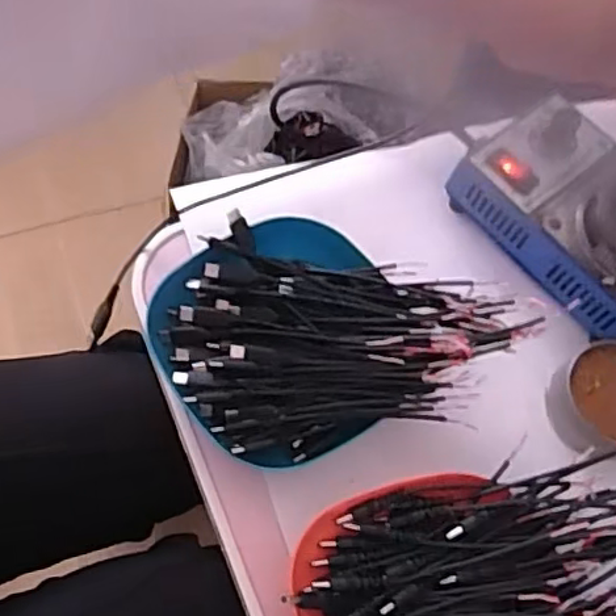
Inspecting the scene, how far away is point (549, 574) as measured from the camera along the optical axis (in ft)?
1.223

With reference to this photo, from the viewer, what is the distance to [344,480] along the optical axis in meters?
0.418

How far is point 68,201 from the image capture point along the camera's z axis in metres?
1.061

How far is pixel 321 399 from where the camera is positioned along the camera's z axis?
15.77 inches

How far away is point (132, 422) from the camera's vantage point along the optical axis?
45.4cm

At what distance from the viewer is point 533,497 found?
1.281 ft

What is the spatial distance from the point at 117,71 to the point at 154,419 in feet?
0.702

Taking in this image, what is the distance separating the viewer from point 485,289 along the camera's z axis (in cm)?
42.7

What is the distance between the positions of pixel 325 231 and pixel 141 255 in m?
0.113

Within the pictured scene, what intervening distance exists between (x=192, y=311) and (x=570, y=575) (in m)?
0.239

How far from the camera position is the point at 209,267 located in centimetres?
42.2

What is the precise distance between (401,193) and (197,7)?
0.775ft

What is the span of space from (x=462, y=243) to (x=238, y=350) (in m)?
0.187

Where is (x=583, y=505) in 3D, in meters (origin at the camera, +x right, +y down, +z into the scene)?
(0.137, 0.101, 0.384)

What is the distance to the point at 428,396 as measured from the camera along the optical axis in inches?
15.95

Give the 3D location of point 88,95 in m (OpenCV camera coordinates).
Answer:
(-0.100, -0.094, 0.335)

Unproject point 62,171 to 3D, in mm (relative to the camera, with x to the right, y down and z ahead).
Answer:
(-356, -192, 1055)
